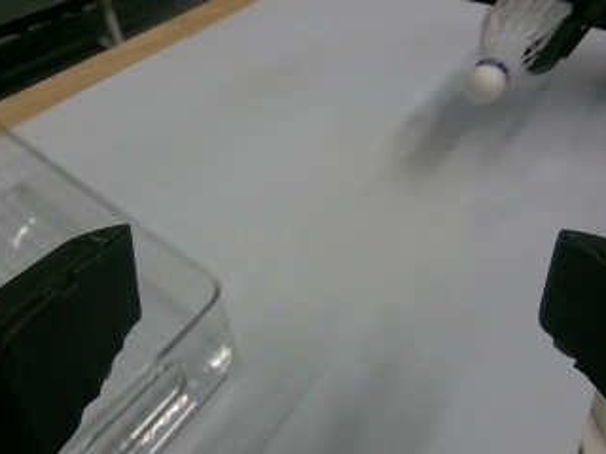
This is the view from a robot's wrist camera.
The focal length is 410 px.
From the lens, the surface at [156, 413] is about 204 mm away.
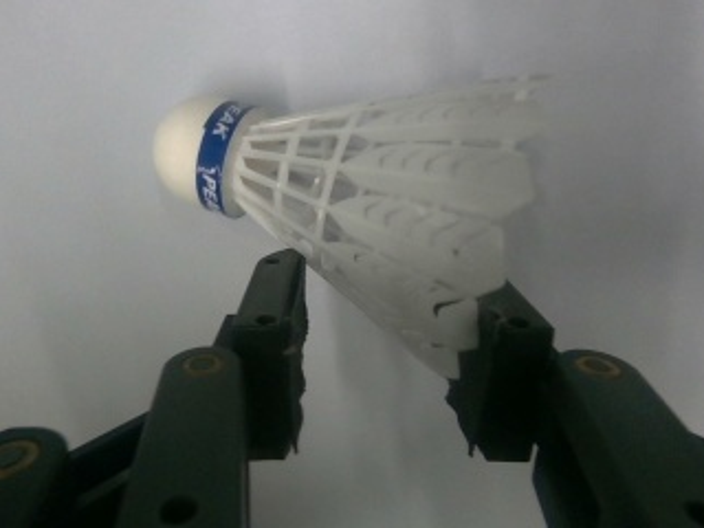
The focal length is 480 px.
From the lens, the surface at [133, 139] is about 124 mm away.
